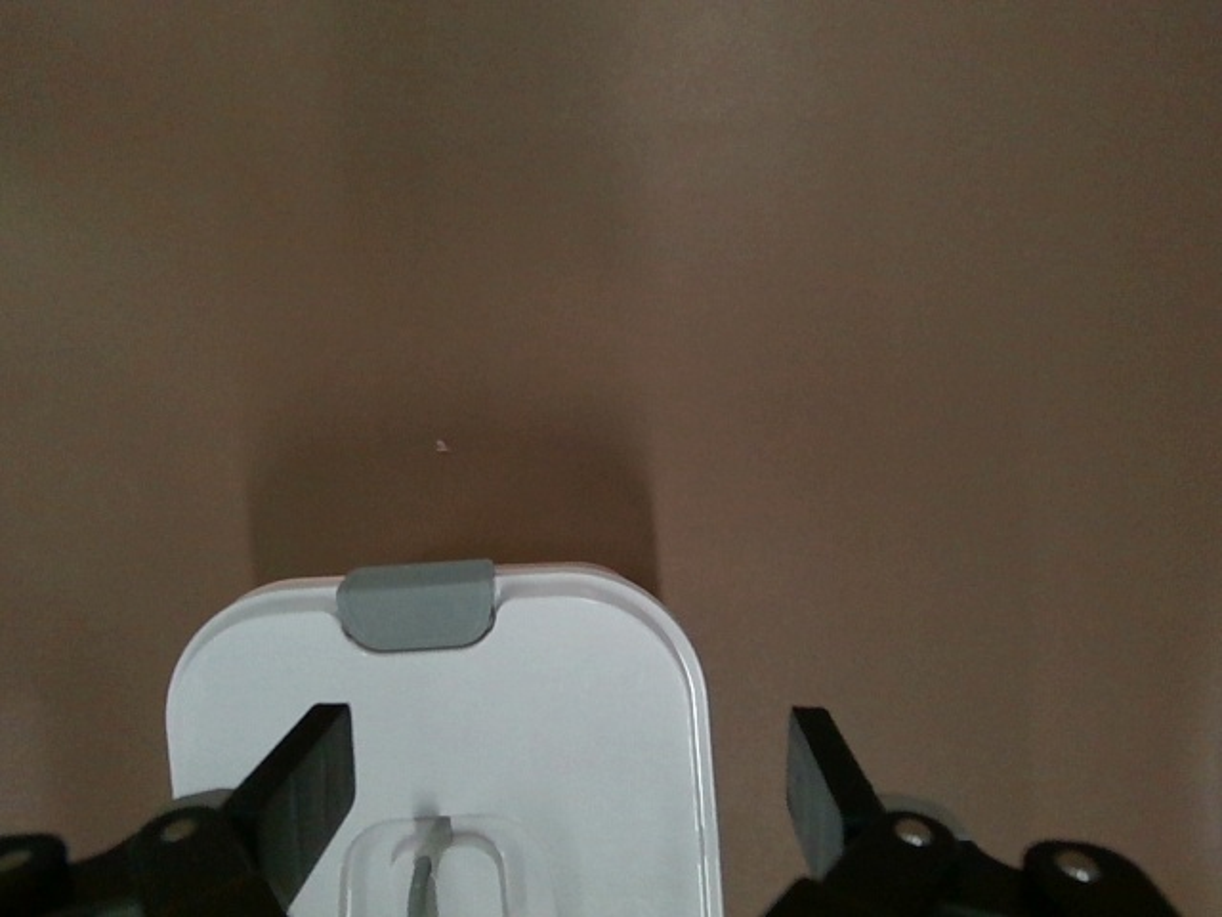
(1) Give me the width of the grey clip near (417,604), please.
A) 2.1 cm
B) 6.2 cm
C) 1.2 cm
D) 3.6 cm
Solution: D) 3.6 cm
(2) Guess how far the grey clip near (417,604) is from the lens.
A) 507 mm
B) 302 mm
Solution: B) 302 mm
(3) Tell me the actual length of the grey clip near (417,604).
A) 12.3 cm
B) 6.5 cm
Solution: B) 6.5 cm
